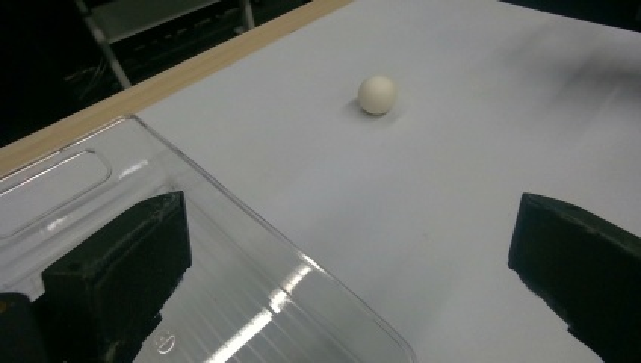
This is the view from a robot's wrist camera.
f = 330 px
Q1. On the image's horizontal axis, does the tray located at (259, 307) fall left or right of the white ball?
A1. left

Q2. Is the white ball narrow enough to be grasped by fingers that can open only to 8 cm? Answer yes or no.
A2. Yes.

Q3. As seen in the frame, should the white ball be carried up or down to reach the tray located at (259, 307)?
A3. down

